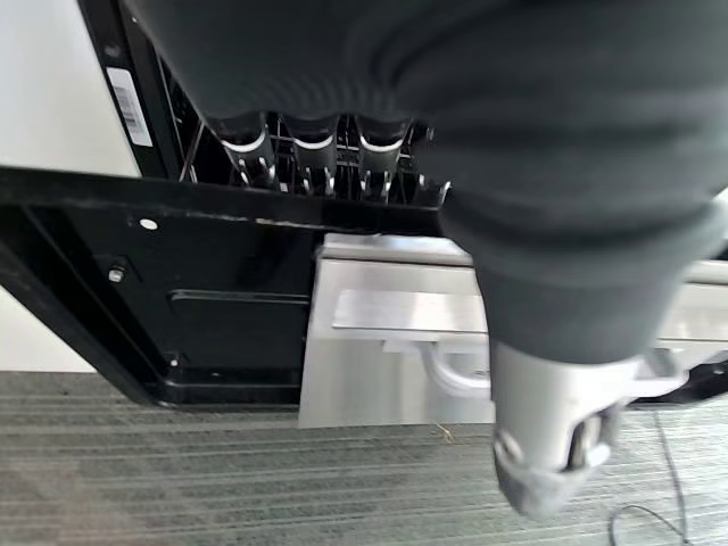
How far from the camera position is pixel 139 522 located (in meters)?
0.529

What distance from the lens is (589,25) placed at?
0.037 meters

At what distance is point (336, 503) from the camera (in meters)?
0.594

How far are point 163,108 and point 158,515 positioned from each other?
0.578 m

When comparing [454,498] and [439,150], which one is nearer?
[439,150]

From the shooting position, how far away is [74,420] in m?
0.589

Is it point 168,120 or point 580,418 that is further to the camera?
point 168,120

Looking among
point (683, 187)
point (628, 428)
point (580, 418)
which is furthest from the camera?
point (628, 428)

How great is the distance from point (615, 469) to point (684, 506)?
0.151 m

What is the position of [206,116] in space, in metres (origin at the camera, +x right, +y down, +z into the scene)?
(-0.040, -0.043, 0.086)

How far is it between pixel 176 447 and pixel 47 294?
0.555 metres

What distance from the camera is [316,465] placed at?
2.035 ft

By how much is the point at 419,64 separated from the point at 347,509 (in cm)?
67.1

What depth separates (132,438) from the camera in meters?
0.591

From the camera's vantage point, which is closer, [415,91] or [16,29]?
[415,91]

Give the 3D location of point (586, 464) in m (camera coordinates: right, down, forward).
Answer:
(0.044, 0.035, 0.072)

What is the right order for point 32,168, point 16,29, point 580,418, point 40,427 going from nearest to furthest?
point 580,418, point 32,168, point 16,29, point 40,427

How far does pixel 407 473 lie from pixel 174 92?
645 mm

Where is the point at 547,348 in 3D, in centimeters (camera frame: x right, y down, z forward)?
(3.0, 1.0, 6.0)

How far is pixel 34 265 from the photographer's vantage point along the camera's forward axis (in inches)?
5.28

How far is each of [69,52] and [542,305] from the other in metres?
0.315

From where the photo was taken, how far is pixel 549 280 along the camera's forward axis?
5.3cm

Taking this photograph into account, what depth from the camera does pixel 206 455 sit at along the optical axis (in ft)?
1.959
